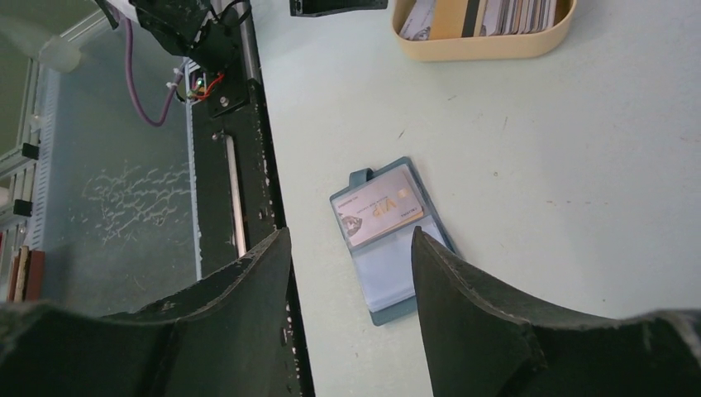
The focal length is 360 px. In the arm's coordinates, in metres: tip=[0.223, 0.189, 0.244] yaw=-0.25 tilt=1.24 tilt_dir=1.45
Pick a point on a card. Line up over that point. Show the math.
Card: pixel (380, 207)
Where the gripper would land: (434, 285)
Gap right in the image ≈ -0.050 m
Gap up in the image ≈ 0.084 m
Image right, in the arm's axes = (cos(yaw), sin(yaw)) = (cos(-0.25), sin(-0.25)) = (0.969, -0.247)
Image up, in the arm's axes = (-sin(yaw), cos(yaw)) = (0.247, 0.969)
Move = gap right × image right + gap up × image up = -0.050 × (0.969, -0.247) + 0.084 × (0.247, 0.969) = (-0.028, 0.094) m
New position = tip + move = (0.223, 0.189) + (-0.028, 0.094) = (0.195, 0.283) m
Length of the move = √((-0.028)² + 0.094²) = 0.098 m
Lined up before the move (within 0.02 m)? 0.098 ≥ 0.02, so no
